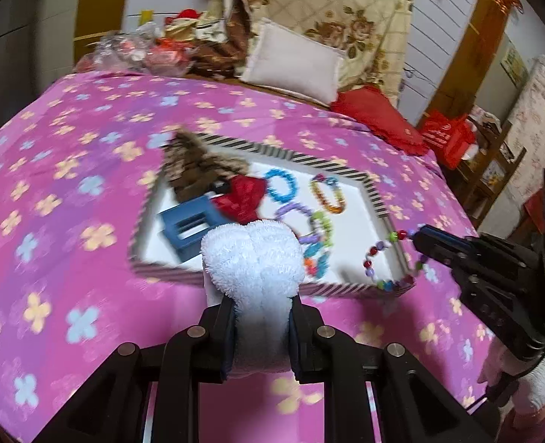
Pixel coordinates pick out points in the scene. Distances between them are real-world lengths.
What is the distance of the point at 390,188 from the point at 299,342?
49.7 cm

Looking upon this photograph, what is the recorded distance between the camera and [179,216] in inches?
8.88

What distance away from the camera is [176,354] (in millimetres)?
61

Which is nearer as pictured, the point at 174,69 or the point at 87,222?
the point at 87,222

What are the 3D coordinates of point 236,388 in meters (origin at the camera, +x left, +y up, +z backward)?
(0.030, -0.144, -0.162)

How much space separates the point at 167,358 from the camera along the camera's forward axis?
59 millimetres

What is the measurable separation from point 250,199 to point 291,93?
2.422ft

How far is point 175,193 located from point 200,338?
0.216 m

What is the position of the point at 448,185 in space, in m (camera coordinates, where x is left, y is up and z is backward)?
(-1.018, 0.217, -1.044)

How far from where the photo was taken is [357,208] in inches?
14.95

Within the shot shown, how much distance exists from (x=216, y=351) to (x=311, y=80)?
98.7cm

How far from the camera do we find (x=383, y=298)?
0.272 m

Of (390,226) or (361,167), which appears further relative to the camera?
(361,167)

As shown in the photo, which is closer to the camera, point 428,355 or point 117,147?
point 428,355

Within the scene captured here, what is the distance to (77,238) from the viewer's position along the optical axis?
195mm

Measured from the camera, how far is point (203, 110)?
1.516 feet

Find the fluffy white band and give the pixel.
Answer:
(253,258)

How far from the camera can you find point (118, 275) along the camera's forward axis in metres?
0.191
